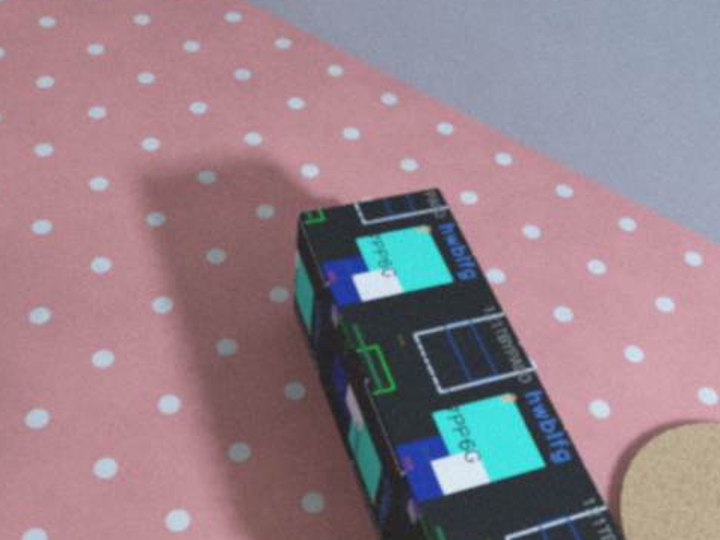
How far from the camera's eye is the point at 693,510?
0.38 meters

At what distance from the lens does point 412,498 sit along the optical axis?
0.31 meters

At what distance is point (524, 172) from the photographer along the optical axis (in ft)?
1.68

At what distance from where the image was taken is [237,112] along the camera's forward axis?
52.1 centimetres

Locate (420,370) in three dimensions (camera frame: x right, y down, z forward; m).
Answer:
(0.022, 0.037, 0.342)

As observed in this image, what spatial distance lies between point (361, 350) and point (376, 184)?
0.17m

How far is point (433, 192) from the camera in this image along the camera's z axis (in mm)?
401

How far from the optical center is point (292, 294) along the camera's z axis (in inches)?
17.44

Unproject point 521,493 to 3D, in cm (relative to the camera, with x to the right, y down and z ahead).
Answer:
(5.5, 7.6, 31.3)

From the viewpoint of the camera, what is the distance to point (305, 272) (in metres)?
0.40

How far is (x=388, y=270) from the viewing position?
371 millimetres

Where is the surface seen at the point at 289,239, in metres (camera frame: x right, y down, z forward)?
(-0.035, -0.015, 0.465)

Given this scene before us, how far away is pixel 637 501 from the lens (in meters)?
0.38
